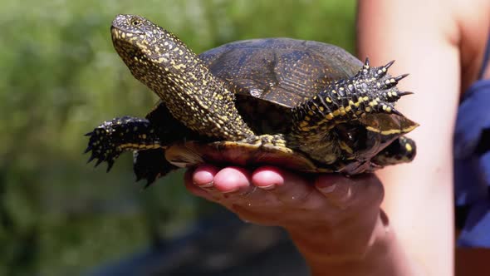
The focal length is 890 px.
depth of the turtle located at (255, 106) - 47.5 centimetres
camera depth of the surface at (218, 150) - 45.1 centimetres
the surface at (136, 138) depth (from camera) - 47.9 centimetres
